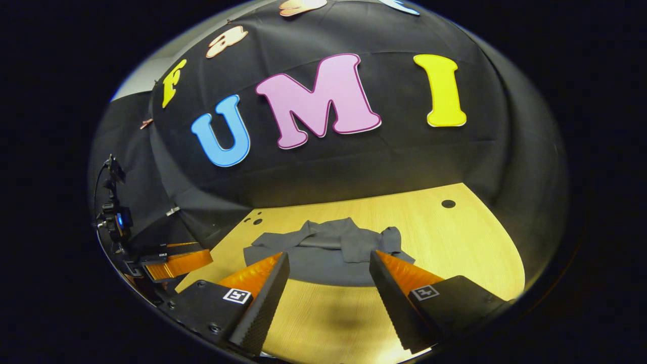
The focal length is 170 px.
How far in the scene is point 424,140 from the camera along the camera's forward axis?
0.453 metres

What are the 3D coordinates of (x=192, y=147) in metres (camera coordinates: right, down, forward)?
(-0.660, -0.221, 0.598)

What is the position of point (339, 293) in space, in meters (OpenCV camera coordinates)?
(0.036, 0.275, 0.295)

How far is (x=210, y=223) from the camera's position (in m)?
0.806

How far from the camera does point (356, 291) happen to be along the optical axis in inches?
11.31

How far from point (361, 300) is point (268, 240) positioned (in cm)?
41.6

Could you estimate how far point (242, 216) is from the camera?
2.892 ft

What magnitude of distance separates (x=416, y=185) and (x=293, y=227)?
0.536 meters

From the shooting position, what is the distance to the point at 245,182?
0.715m

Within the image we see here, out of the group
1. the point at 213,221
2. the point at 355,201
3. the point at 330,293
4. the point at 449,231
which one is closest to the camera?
the point at 330,293

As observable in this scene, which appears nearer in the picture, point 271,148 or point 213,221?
point 271,148

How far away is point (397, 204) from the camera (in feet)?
1.878

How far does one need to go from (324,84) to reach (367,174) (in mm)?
390

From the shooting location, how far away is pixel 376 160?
1.777 ft

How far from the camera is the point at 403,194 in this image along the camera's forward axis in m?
0.616

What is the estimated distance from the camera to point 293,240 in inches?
21.07

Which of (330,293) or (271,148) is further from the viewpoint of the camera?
(271,148)

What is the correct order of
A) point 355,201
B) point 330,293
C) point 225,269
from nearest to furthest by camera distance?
point 330,293
point 225,269
point 355,201

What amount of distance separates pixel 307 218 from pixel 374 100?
56.1 cm

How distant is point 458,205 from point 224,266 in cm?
90.8

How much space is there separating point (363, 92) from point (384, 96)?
0.067m

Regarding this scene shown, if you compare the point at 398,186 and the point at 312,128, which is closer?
the point at 312,128

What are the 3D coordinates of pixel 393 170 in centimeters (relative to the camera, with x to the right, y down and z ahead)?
(25.2, -6.9, 55.9)
